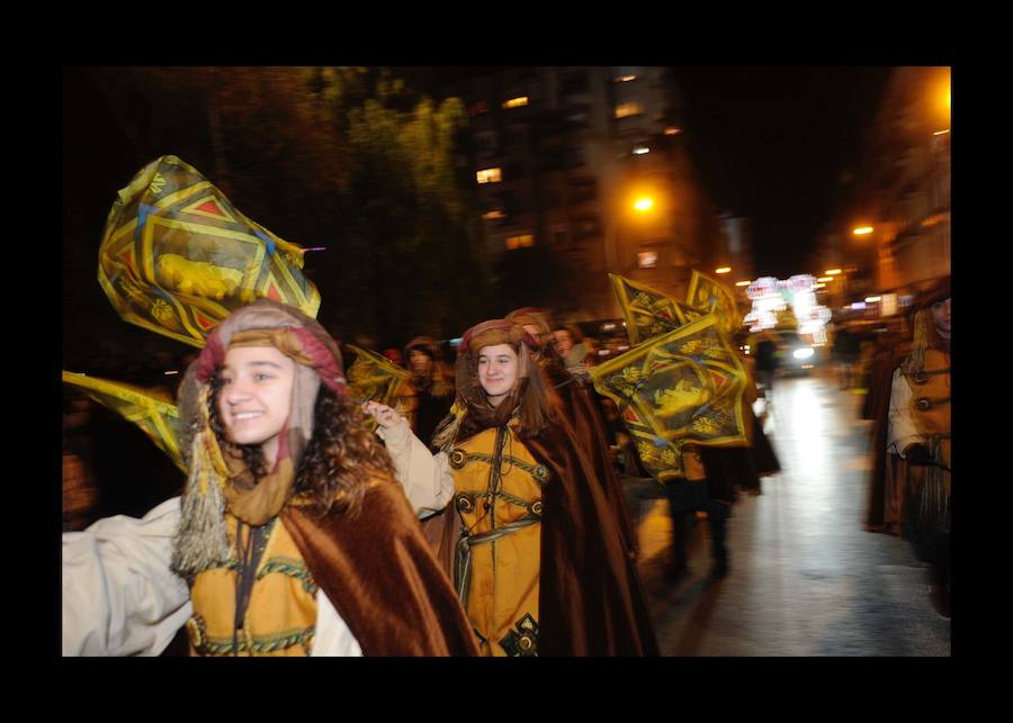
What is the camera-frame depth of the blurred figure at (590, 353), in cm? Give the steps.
Opposite edges: (586, 337), (595, 366)
Real size across the view ≈ 24.2 cm
Size in the image = √((595 - 586)² + (366 - 337)²) = 30 px
Focal length ≈ 760 px
Distance = focal length × real size / size in the image = 760 × 24.2 / 30 = 613.1 cm
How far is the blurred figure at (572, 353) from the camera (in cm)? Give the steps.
Opposite edges: (558, 328), (585, 372)
Real size across the view ≈ 36.6 cm
Size in the image = √((585 - 558)² + (372 - 328)²) = 52 px
Distance = focal length × real size / size in the image = 760 × 36.6 / 52 = 534.9 cm
